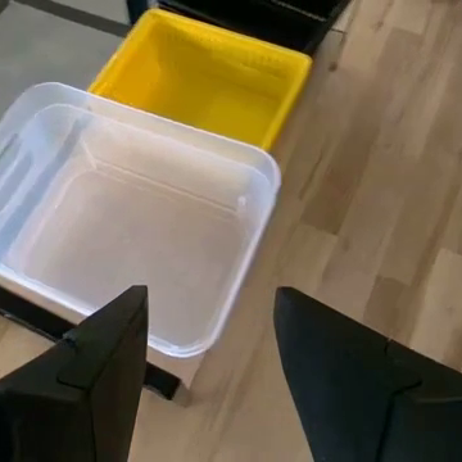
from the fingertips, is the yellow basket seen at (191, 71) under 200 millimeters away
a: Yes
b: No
b
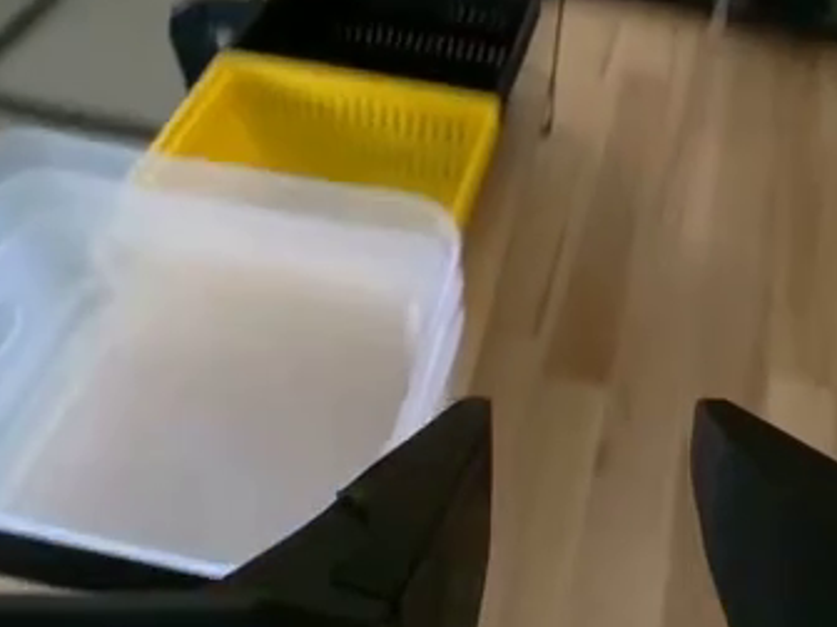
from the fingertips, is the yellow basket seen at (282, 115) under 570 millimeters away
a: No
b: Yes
b
